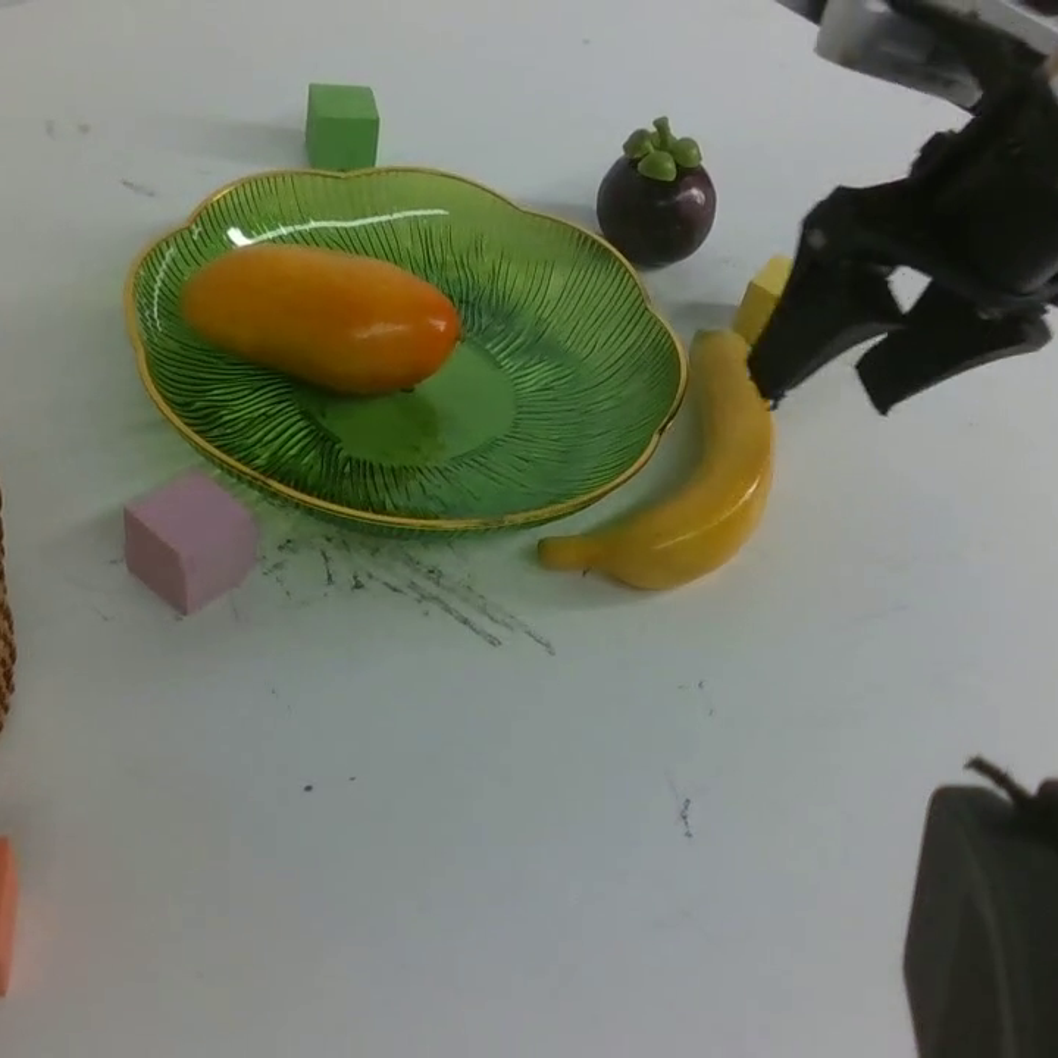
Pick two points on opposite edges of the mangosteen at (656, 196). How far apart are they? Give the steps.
True size ≈ 6.1 cm
Edges: (615, 163), (706, 236)
Size in pixels = √((706 - 615)² + (236 - 163)²) = 117 px
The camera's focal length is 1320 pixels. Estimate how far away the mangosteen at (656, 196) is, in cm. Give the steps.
Depth = focal length × true size / size in pixels = 1320 × 6.1 / 117 = 68.8 cm
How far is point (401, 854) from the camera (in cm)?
46.2
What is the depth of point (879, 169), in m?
0.861
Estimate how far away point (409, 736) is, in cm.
49.6
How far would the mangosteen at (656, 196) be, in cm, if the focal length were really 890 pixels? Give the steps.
Depth = focal length × true size / size in pixels = 890 × 6.1 / 117 = 46.4 cm
